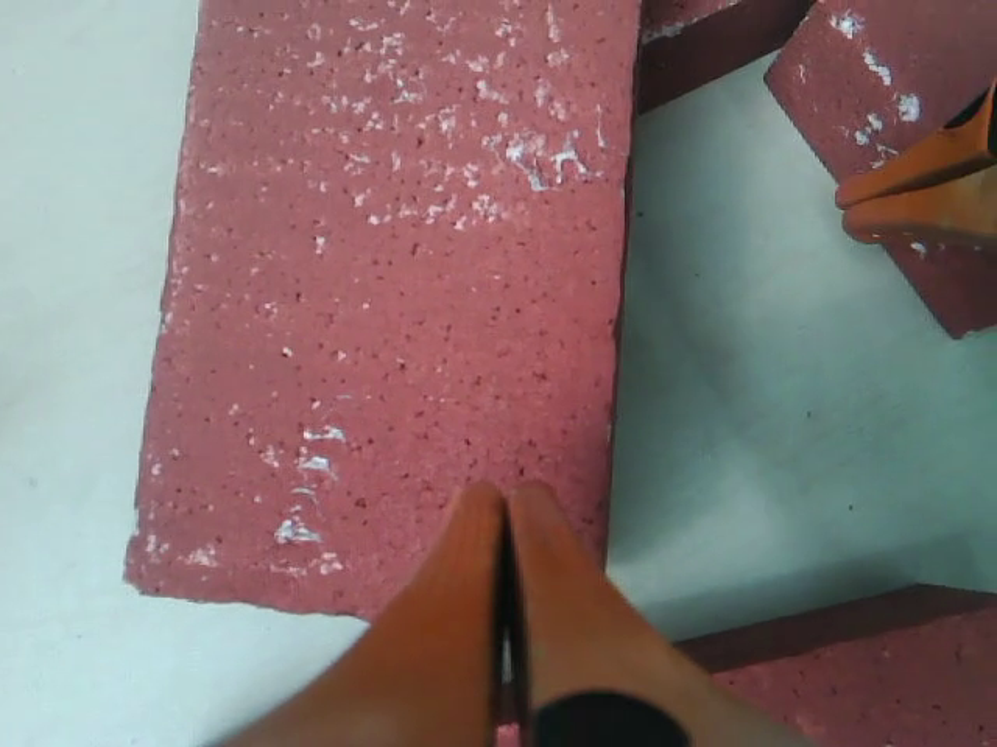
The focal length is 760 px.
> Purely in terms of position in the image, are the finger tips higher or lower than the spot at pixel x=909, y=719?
Higher
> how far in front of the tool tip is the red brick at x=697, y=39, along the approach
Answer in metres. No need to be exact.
Approximately 0.17 m
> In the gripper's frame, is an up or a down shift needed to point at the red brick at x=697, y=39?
Up
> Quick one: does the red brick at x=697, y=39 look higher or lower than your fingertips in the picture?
Higher
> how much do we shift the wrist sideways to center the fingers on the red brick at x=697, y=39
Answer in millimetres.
63 mm right
